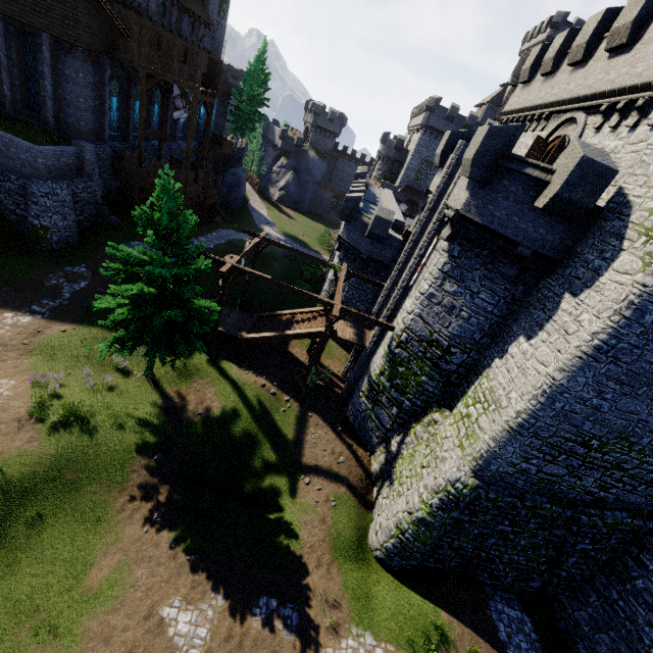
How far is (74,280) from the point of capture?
21297 millimetres

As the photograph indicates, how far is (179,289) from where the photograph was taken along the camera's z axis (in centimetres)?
1413

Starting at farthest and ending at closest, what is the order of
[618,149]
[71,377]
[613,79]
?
[71,377] → [613,79] → [618,149]

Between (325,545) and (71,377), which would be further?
(71,377)

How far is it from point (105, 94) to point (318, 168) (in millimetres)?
42496

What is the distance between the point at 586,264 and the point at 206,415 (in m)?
17.8

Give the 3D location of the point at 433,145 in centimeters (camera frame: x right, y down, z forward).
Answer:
(1655, -2812, 5069)

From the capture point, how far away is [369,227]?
23672 millimetres

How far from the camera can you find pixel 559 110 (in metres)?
16.0

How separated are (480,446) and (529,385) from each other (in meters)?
3.21

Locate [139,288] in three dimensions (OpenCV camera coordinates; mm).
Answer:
(-7580, -1549, 13219)

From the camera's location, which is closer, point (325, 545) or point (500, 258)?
point (500, 258)

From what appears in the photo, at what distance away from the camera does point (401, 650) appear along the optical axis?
39.6 feet

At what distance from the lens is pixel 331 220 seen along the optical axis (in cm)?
6406

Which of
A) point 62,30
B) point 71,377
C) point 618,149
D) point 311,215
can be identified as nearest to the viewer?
point 618,149

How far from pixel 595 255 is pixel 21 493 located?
22.1 meters

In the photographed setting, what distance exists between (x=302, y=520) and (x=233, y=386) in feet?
26.5

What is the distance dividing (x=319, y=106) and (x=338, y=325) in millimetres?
53943

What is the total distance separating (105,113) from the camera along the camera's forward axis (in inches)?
981

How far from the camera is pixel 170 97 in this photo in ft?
104

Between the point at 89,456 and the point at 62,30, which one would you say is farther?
the point at 62,30

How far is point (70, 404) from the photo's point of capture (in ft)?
50.0

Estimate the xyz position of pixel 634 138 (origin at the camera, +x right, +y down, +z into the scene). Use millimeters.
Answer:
(10563, -6464, 11211)
